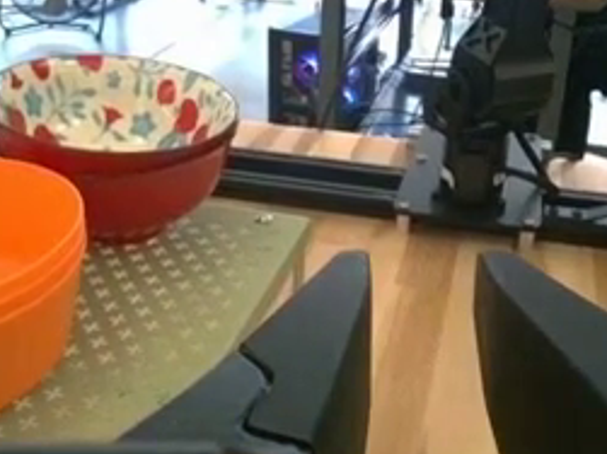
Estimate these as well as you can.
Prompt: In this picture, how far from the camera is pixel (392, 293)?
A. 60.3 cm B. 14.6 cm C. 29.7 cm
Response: A

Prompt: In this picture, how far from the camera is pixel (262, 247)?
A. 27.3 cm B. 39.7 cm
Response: B

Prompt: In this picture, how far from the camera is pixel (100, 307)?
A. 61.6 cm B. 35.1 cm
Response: B

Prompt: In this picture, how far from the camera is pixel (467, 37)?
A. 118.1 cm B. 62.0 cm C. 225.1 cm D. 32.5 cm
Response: B

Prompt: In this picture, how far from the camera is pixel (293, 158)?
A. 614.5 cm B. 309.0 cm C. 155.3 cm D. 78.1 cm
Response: D

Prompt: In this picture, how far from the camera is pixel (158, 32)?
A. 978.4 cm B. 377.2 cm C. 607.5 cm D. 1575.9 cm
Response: B

